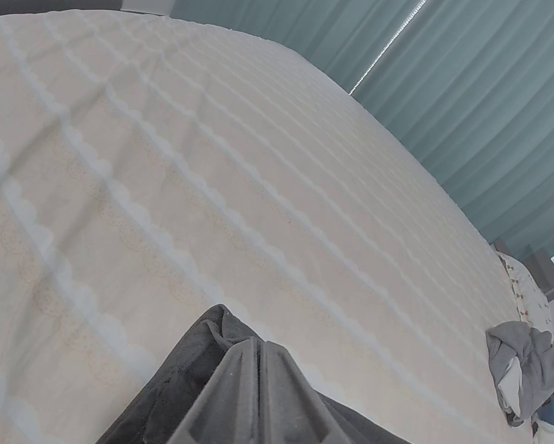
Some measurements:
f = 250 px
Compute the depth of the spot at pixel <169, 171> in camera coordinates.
It's roughly 23.9 centimetres from the lens.
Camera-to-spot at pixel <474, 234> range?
Looks like 93.5 centimetres.
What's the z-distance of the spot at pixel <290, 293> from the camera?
The spot at pixel <290, 293> sits about 23.7 centimetres away.
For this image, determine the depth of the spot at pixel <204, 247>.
Close to 21.4 centimetres.
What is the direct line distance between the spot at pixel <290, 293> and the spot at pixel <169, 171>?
17.2 centimetres
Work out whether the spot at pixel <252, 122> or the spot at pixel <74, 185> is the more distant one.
The spot at pixel <252, 122>, it's more distant.
